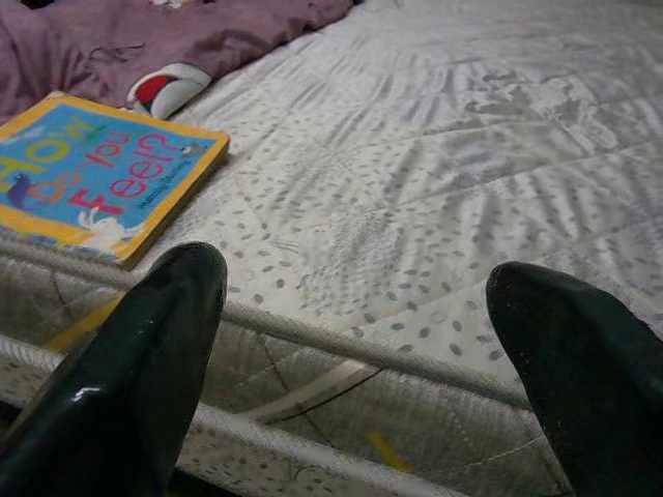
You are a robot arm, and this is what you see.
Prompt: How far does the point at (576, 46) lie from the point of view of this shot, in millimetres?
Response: Around 757 mm

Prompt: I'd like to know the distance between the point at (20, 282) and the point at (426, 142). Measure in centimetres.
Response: Around 36.1 cm

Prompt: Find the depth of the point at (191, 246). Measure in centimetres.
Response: Around 9.6 cm

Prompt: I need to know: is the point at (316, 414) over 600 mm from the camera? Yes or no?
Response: No

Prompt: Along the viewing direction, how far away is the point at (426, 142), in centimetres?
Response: Around 43.3 cm

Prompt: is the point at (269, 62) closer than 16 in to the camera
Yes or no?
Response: No

